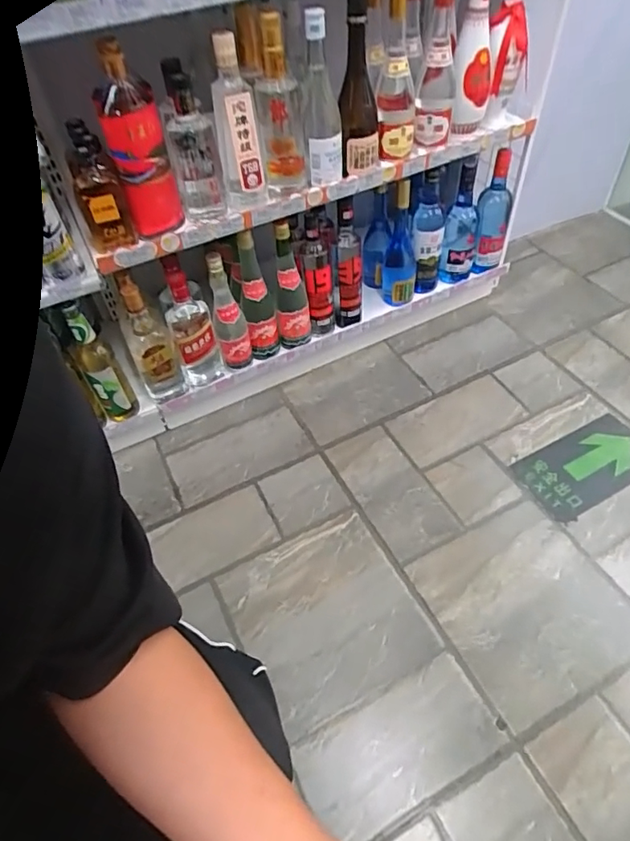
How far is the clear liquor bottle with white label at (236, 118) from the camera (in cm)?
81.4
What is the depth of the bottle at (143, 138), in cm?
77.1
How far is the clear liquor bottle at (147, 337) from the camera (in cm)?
98.3
